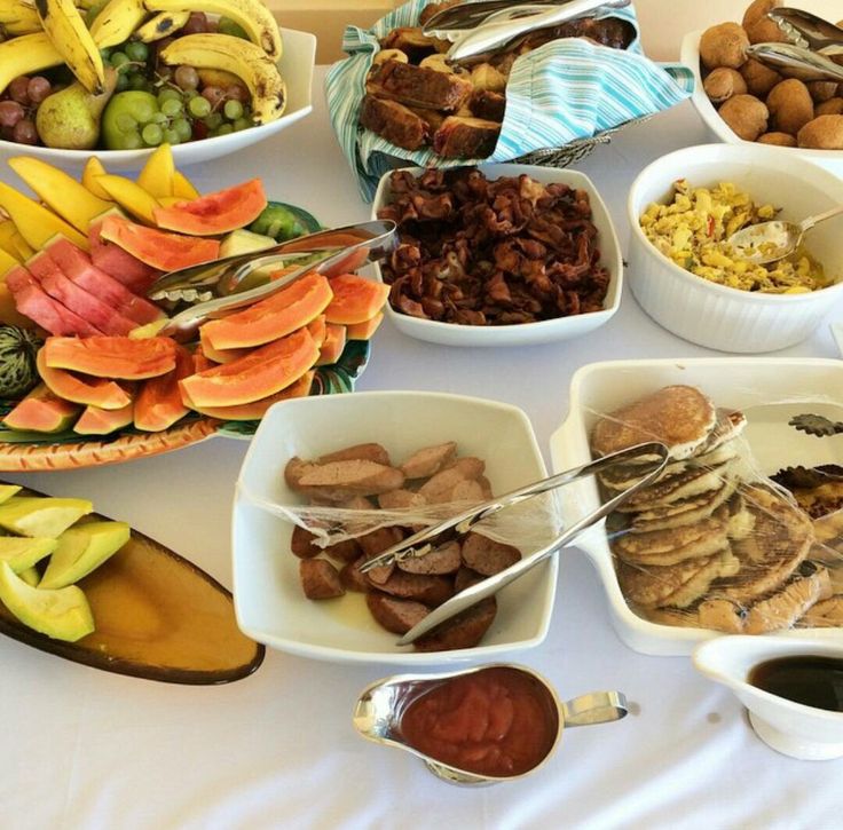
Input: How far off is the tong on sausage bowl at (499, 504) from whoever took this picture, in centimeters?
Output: 88.2
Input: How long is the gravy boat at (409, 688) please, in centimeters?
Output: 18.7
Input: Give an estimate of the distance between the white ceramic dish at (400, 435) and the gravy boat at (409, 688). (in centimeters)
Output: 22.3
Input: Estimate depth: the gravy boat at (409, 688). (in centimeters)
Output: 85.7
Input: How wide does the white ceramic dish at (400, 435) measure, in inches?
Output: 9.8
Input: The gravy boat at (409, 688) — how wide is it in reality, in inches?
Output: 3.1
